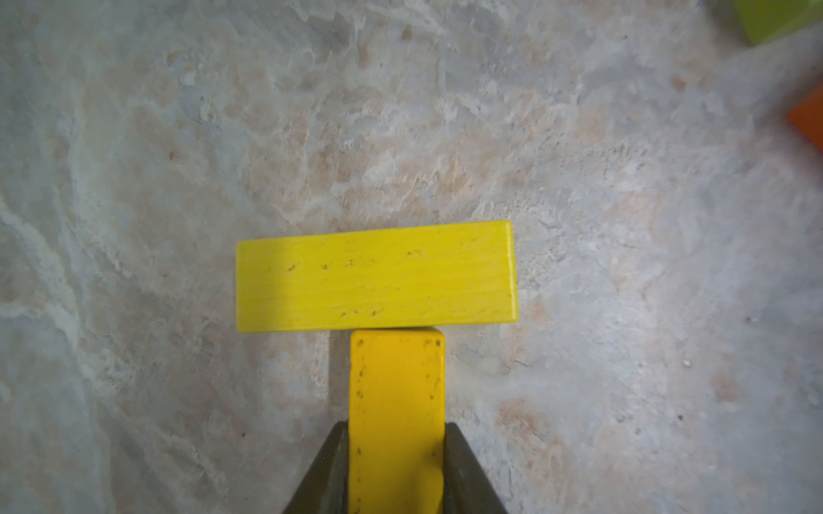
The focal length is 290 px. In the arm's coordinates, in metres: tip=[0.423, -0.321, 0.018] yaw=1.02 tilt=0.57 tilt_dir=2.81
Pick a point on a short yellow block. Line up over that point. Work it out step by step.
Short yellow block: at (396, 378)
Where the gripper would land: (400, 432)
Error right in the picture ≈ 0.001 m
Error up in the picture ≈ 0.019 m
Picture right, in the arm's axes = (cos(yaw), sin(yaw)) = (cos(1.02), sin(1.02)) = (0.523, 0.852)
Picture up, in the arm's axes = (-sin(yaw), cos(yaw)) = (-0.852, 0.523)
Move = error right × picture right + error up × picture up = 0.001 × (0.523, 0.852) + 0.019 × (-0.852, 0.523) = (-0.016, 0.011) m
Target = tip + move = (0.423, -0.321) + (-0.016, 0.011) = (0.407, -0.310) m
Length of the move = √((-0.016)² + 0.011²) = 0.019 m
Lined up before the move (within 0.02 m)? 0.019 < 0.02, so yes
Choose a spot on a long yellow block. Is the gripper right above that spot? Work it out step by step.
Long yellow block: at (376, 276)
Where the gripper would land: (400, 432)
Error right in the picture ≈ -0.005 m
Error up in the picture ≈ 0.047 m
Picture right, in the arm's axes = (cos(yaw), sin(yaw)) = (cos(1.02), sin(1.02)) = (0.523, 0.852)
Picture up, in the arm's axes = (-sin(yaw), cos(yaw)) = (-0.852, 0.523)
Move = error right × picture right + error up × picture up = -0.005 × (0.523, 0.852) + 0.047 × (-0.852, 0.523) = (-0.043, 0.020) m
Target = tip + move = (0.423, -0.321) + (-0.043, 0.020) = (0.380, -0.301) m
Length of the move = √((-0.043)² + 0.020²) = 0.047 m
Lined up (within 0.02 m)? 0.047 ≥ 0.02, so no
